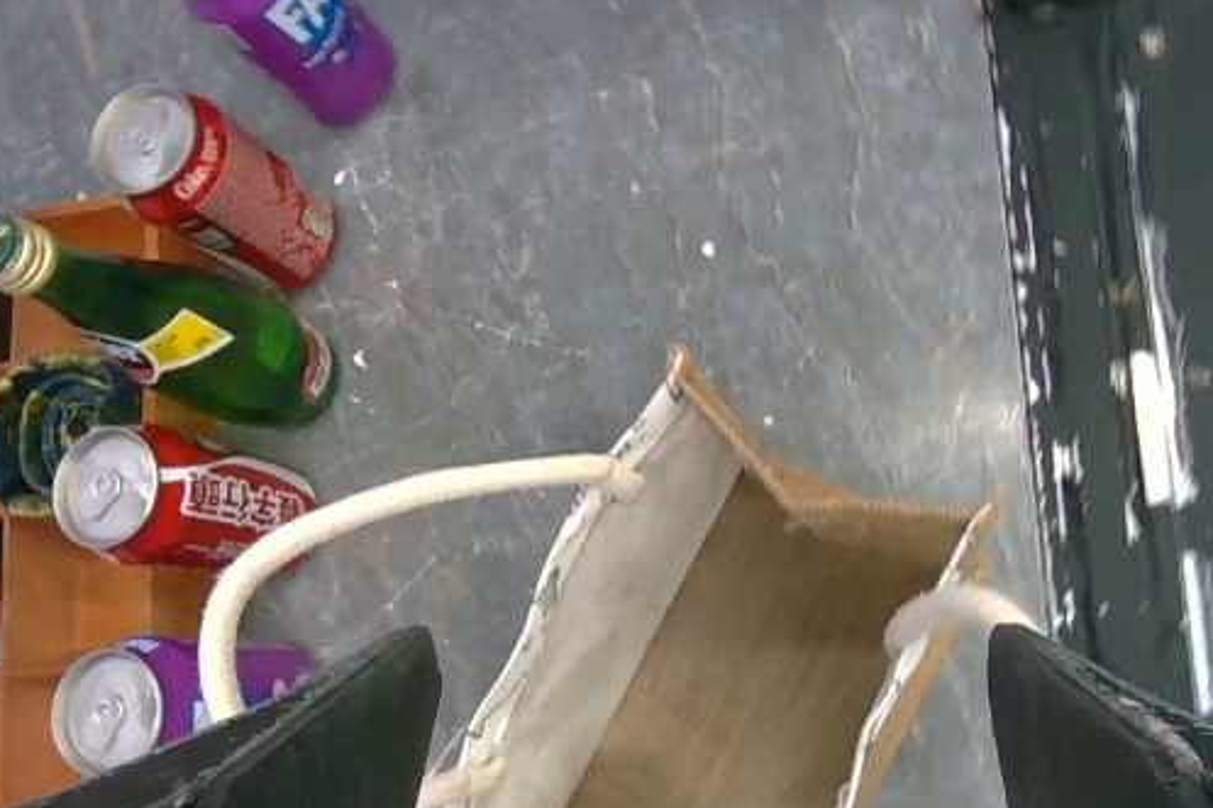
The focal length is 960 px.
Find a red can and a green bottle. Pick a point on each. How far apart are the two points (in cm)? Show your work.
Red can: pixel (194, 174), depth: about 43.5 cm
Green bottle: pixel (198, 338), depth: about 42.4 cm
Offset in the image plane: about 7.8 cm
Depth offset = 43.5 - 42.4 = 1.1 cm
Distance = sqrt(offset in the image plane^2 + depth offset^2) = sqrt(7.8^2 + 1.1^2) = 7.9 cm
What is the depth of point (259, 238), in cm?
48.2
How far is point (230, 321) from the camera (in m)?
0.439
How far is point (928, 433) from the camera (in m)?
0.462
